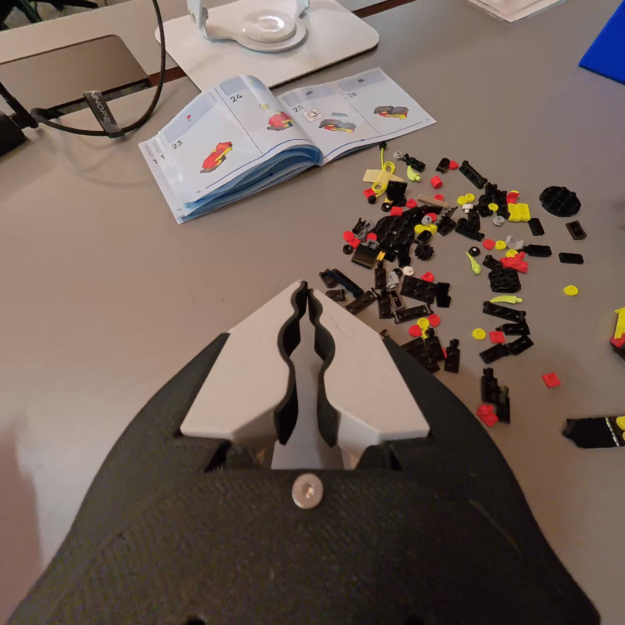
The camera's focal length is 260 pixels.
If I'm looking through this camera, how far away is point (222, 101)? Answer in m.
~0.223 m
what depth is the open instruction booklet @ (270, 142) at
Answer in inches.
~8.0 in
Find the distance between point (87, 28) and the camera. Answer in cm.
~30.3 cm
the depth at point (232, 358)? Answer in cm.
~8.6 cm
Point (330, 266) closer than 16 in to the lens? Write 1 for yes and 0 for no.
1
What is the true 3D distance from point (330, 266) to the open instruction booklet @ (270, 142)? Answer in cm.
~10.8 cm
